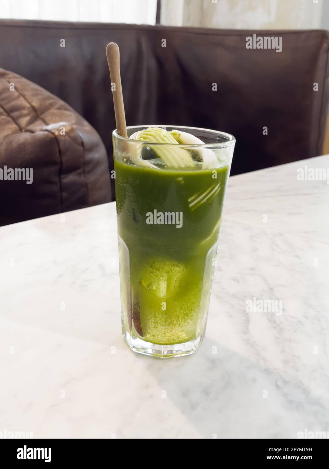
Q1. What's the real length of the green drink seen at (168, 236), longest dimension, in millimetres?
A1. about 165 mm

Q2. Next: overall length of the glass base. (Unit: millimetres)
A2. about 53 mm

Q3. How wide is the green drink seen at (168, 236), for grasping purposes, in millimetres?
A3. about 71 mm

Q4. Report the point-to-point distance between the glass rim seen at (181, 145) and the wooden stir stick seen at (118, 87). (Unit: millimetres)
A4. about 65 mm

Q5. How long is the glass rim from one end to the other, in millimetres?
A5. about 87 mm

